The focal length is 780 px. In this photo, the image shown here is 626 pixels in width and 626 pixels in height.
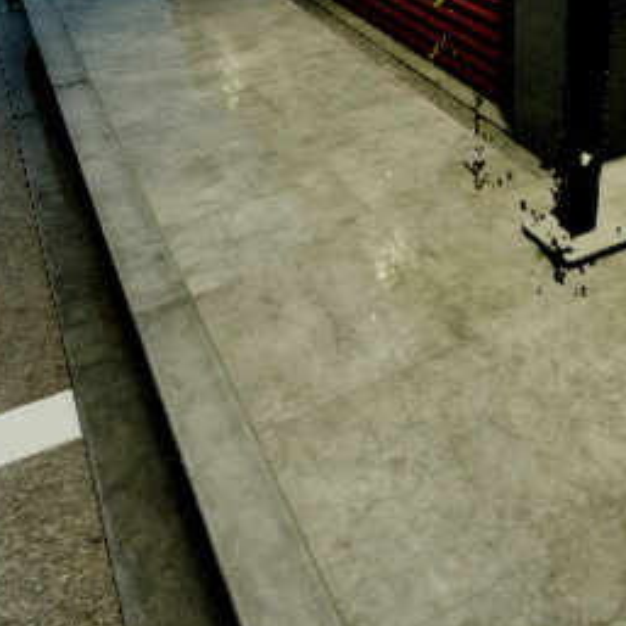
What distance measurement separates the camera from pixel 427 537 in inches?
130

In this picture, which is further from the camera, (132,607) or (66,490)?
(66,490)

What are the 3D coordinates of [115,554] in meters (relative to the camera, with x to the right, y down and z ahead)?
(-0.80, 1.02, 3.78)

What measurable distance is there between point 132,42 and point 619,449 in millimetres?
7189

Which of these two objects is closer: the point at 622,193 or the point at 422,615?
the point at 422,615

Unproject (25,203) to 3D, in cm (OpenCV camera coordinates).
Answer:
(-217, -90, 665)

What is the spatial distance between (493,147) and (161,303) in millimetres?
2965

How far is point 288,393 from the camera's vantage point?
4.09m

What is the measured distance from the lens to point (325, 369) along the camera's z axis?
13.7 ft

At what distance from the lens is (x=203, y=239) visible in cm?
535

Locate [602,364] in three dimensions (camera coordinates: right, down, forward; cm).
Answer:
(150, 26, 386)

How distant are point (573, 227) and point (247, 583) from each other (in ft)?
8.96

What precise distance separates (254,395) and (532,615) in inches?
69.2

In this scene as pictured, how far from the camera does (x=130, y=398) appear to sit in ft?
14.9

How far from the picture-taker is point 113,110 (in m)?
7.27

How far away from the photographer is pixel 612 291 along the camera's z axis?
429 cm

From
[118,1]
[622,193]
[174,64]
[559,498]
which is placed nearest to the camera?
[559,498]

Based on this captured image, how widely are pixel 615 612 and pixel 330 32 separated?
6.98 m

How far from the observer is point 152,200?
19.2ft

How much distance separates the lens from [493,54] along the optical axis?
21.1 feet

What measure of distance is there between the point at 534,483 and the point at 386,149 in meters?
3.37

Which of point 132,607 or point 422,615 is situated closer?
point 422,615

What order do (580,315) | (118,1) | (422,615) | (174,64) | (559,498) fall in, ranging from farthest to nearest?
1. (118,1)
2. (174,64)
3. (580,315)
4. (559,498)
5. (422,615)
